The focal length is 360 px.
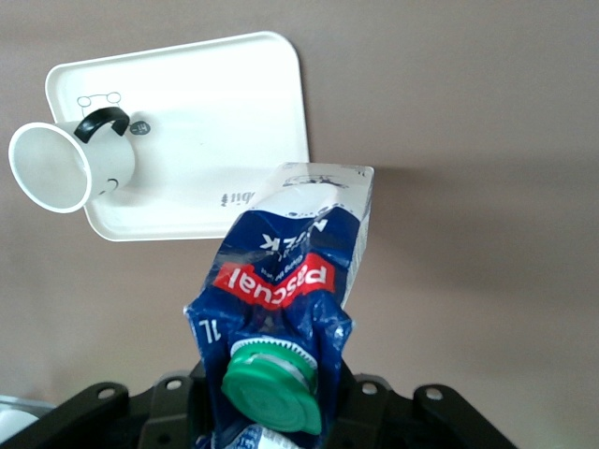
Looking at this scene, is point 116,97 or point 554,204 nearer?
point 554,204

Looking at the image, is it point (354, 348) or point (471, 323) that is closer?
point (471, 323)

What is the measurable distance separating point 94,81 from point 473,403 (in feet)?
2.085

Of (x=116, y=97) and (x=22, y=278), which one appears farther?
(x=22, y=278)

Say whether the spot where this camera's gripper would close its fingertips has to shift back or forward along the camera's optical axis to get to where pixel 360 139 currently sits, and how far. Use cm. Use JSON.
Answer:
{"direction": "forward", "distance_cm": 22.9}

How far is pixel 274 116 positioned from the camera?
398mm

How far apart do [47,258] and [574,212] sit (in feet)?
2.264

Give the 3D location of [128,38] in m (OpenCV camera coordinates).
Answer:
(-0.193, -0.209, 0.399)

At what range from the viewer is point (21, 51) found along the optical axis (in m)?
0.429

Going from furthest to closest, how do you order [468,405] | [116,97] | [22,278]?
[22,278] → [116,97] → [468,405]

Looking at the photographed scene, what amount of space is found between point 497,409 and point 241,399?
1.648 ft

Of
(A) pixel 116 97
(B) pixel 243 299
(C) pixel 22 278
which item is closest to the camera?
(B) pixel 243 299

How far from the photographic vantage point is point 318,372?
0.391 feet

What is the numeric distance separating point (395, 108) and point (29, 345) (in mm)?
695

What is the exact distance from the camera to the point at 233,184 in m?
0.437

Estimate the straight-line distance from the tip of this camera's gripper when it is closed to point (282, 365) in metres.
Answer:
0.054

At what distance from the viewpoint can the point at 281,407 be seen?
0.376 ft

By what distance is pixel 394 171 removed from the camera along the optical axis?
39.8cm

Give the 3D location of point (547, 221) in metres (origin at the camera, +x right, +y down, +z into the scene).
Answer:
(0.265, -0.005, 0.387)

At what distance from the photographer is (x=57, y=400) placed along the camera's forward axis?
2.148ft

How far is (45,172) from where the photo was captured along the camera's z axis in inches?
16.13

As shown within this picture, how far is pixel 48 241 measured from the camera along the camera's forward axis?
0.525 meters

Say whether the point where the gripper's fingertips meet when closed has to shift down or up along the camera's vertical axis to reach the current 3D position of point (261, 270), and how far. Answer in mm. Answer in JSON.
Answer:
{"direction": "up", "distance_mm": 42}

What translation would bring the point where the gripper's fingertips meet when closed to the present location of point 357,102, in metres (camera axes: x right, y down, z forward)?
(0.070, -0.190, 0.216)

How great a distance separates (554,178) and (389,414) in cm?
37.0

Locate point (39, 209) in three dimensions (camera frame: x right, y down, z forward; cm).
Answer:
(-37.0, -2.4, 50.6)
